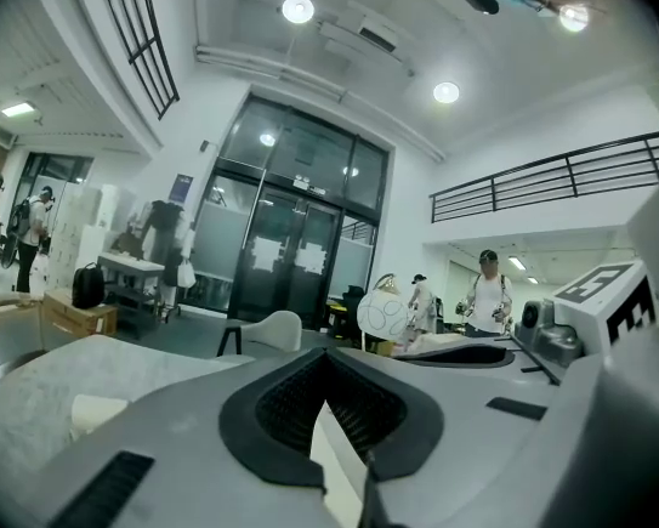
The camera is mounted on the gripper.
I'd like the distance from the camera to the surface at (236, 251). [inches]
It's 114.2 in away.

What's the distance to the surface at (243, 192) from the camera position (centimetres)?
The surface at (243, 192) sits about 292.1 cm away.

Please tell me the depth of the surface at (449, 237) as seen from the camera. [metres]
That's 3.580 m.

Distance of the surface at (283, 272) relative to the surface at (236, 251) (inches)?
Straight line: 35.4 in.

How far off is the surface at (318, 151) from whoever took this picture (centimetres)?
The surface at (318, 151) sits about 346.4 cm away.

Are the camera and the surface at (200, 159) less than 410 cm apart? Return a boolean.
True

